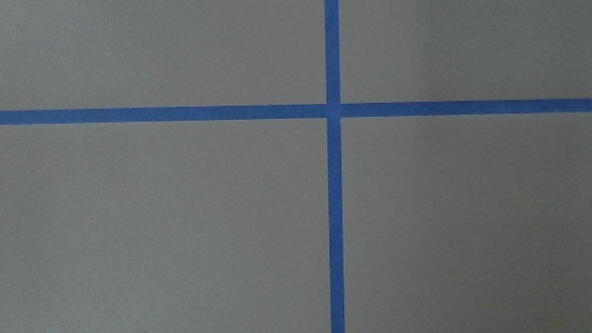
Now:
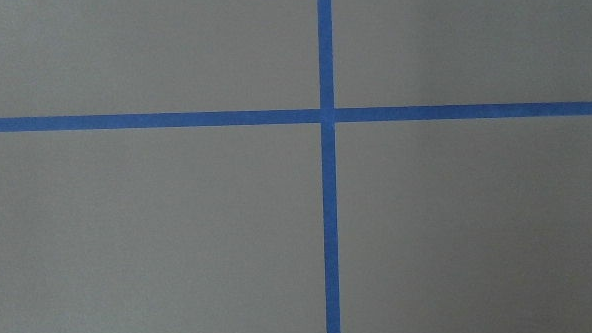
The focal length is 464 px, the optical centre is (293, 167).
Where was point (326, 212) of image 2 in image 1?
[331, 208]
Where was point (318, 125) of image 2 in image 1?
[324, 120]
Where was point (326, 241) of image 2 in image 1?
[331, 237]
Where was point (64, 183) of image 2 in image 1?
[68, 177]
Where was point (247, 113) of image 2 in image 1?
[252, 107]
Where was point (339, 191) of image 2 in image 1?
[345, 187]
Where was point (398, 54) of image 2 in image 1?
[405, 49]
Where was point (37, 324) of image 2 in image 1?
[40, 318]
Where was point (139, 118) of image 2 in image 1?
[143, 112]
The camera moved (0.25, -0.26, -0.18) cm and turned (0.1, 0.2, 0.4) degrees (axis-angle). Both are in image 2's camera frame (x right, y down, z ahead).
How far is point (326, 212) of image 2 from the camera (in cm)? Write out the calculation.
Same point in image 1: (331, 208)
Lens distortion: small
With the camera's turn undone = (331, 208) rotated by (-0.1, -0.2, -0.4) degrees = (330, 209)
Disparity in x = 330 - 326 = 4 px, too small to triangulate
Depth by eye ~ 33.8 cm
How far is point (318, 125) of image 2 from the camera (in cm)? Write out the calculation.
Same point in image 1: (324, 120)
Lens distortion: small
With the camera's turn undone = (324, 120) rotated by (-0.1, -0.2, -0.4) degrees = (322, 121)
Disparity in x = 322 - 318 = 4 px, too small to triangulate
Depth by eye ~ 33.6 cm
